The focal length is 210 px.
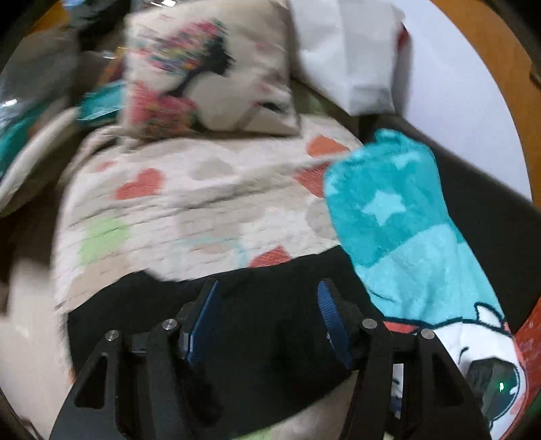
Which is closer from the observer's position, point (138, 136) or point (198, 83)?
point (198, 83)

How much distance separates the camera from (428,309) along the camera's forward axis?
0.570 feet

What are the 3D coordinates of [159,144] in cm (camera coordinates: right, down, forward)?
(-22.0, -16.6, 34.9)

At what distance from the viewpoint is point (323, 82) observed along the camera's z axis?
1.309 ft

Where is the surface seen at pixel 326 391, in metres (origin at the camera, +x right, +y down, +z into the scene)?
(0.065, 0.188, 0.179)

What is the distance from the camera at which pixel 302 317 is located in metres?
0.227

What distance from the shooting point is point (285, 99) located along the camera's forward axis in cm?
36.7

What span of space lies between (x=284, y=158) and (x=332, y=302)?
0.319 metres

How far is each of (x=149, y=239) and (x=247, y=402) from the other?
241mm

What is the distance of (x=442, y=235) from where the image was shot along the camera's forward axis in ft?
0.648

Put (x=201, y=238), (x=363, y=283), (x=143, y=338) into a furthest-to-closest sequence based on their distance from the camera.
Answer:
(x=201, y=238)
(x=363, y=283)
(x=143, y=338)

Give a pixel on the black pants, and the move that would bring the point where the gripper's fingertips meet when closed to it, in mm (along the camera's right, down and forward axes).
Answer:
(271, 325), offset (1, 76, 88)

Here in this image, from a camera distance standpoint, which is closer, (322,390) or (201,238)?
(322,390)

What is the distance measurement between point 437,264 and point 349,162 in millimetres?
213

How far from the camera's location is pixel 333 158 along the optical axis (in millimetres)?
368

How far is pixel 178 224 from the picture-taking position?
27.7cm

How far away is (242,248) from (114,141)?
0.405 m

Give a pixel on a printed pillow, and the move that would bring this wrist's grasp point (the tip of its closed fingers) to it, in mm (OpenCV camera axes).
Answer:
[206,74], offset (-113, -308, 155)

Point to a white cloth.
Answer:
(348, 51)

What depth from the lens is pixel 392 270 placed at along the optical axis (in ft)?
0.747
